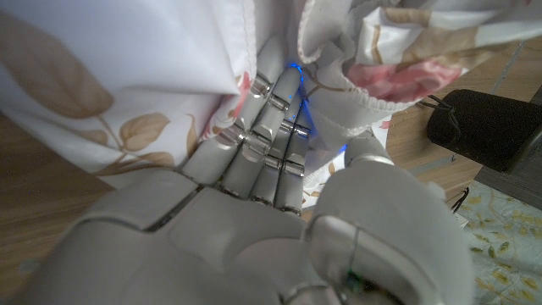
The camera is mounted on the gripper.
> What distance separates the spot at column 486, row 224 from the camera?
18.0 inches.
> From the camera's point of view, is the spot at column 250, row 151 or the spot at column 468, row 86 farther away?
The spot at column 468, row 86.
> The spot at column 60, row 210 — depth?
5.1 inches.
